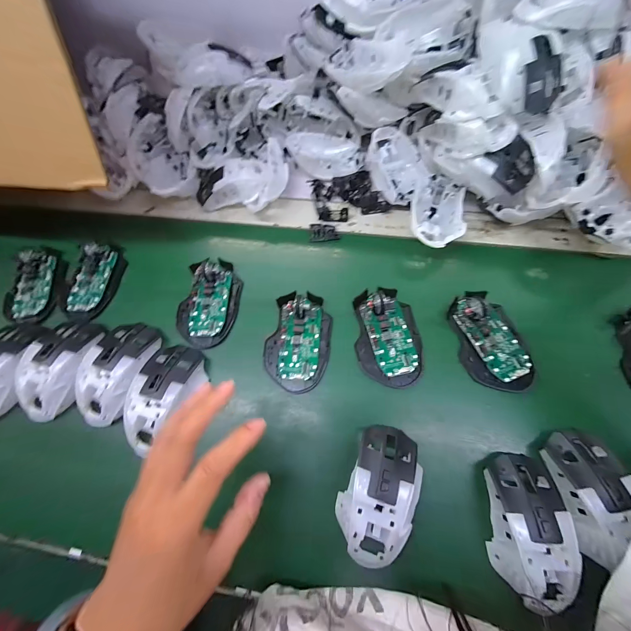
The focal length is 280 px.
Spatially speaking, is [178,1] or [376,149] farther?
[178,1]

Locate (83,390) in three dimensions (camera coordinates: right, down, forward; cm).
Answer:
(-24.3, 7.9, 29.1)

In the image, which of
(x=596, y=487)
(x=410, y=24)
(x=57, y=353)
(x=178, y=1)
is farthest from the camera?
(x=178, y=1)

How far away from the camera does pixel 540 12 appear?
0.279 metres

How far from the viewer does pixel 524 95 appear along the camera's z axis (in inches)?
11.17

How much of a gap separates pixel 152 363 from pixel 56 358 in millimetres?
103

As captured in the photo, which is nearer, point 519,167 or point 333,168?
point 519,167

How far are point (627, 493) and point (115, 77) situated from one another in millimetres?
815

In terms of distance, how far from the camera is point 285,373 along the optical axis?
0.308 metres

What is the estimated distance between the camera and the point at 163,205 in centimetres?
41.9

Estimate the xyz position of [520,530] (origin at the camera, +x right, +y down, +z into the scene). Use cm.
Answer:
(17.0, 17.8, 23.0)

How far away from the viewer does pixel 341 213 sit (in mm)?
382

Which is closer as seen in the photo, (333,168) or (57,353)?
(57,353)

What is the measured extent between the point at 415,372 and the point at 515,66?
325 mm

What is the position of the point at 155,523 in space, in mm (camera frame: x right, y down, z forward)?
(-91, 118, 157)

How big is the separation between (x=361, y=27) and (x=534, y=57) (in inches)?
8.14

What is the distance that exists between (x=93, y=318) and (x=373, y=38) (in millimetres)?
501

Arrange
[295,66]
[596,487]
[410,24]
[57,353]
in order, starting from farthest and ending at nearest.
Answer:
[295,66], [410,24], [57,353], [596,487]

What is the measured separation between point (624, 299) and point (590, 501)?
24.5 cm

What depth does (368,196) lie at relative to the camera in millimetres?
387

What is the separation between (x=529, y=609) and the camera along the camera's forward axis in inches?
9.06

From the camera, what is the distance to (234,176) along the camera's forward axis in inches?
14.60

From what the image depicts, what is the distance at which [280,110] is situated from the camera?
400 mm
